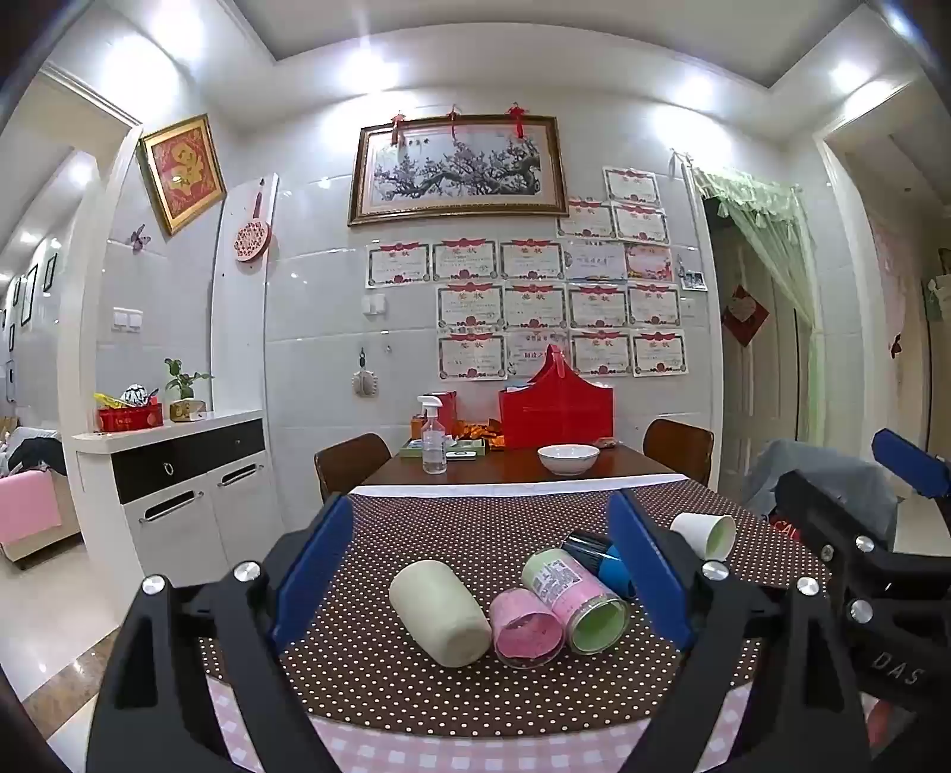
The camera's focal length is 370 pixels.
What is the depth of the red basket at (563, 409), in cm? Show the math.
Real size ≈ 42.4 cm
Edges: (499, 399), (613, 390)
Size in the image = sqrt((613 - 499)^2 + (399 - 390)^2) = 114 px
Distance = focal length * real size / size in the image = 370 * 42.4 / 114 = 137.6 cm
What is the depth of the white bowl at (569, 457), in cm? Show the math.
Real size ≈ 14.7 cm
Edges: (540, 460), (595, 460)
Size in the image = 595 - 540 = 55 px
Distance = focal length * real size / size in the image = 370 * 14.7 / 55 = 98.9 cm
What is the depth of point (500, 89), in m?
1.406
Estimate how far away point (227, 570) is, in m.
1.077
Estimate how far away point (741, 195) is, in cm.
138.3
